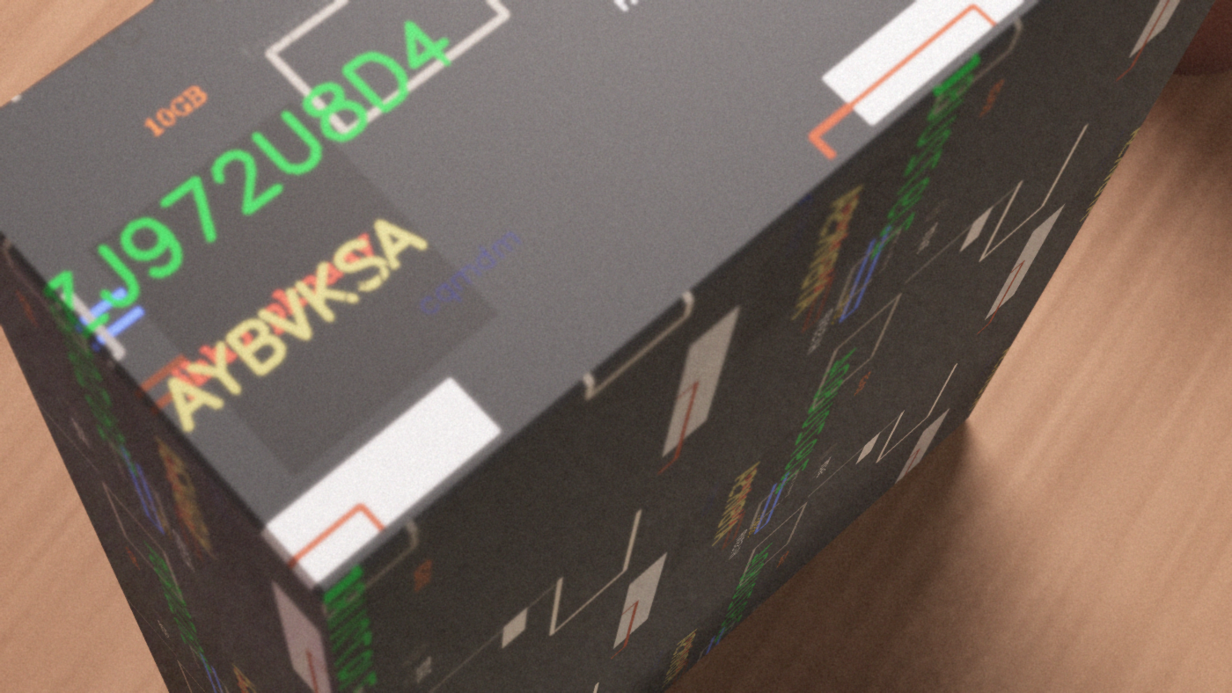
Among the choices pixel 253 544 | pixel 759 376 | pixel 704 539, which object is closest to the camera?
pixel 253 544

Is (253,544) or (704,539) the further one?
(704,539)

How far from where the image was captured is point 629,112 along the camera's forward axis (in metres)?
0.227

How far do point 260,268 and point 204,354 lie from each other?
0.034 ft

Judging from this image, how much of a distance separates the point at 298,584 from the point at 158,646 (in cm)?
16.8

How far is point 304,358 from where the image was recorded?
0.214m

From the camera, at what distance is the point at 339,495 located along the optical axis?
0.208m

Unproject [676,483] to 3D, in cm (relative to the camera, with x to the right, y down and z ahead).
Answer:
(0.8, 1.8, 28.2)

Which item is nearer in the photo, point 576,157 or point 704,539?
point 576,157

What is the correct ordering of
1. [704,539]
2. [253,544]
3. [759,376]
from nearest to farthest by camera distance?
[253,544] < [759,376] < [704,539]

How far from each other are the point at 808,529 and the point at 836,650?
0.128ft

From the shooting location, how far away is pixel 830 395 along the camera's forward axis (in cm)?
31.6

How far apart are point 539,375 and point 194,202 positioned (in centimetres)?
3.9

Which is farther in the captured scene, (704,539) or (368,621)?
(704,539)

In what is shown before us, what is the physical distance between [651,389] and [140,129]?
6.0cm

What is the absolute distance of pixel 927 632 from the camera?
433 millimetres

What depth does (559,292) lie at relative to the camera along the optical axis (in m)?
0.218

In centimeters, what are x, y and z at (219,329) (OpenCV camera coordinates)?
(-3.9, -0.2, 21.4)

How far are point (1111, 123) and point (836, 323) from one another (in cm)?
6.5

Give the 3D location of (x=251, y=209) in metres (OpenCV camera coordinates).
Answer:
(-0.036, -0.014, 0.220)

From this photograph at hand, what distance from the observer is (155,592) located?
316 mm

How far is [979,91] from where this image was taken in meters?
0.243

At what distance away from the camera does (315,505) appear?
0.208 meters
